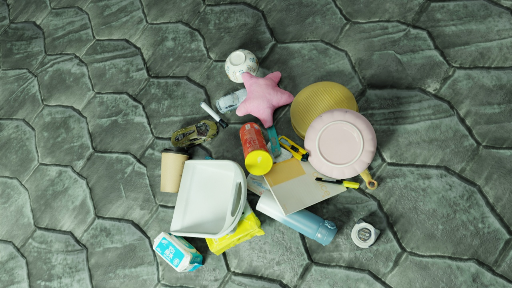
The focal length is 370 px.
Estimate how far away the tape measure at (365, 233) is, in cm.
95.4
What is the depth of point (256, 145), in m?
0.990
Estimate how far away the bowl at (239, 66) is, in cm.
120.2
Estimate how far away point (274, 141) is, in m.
1.094
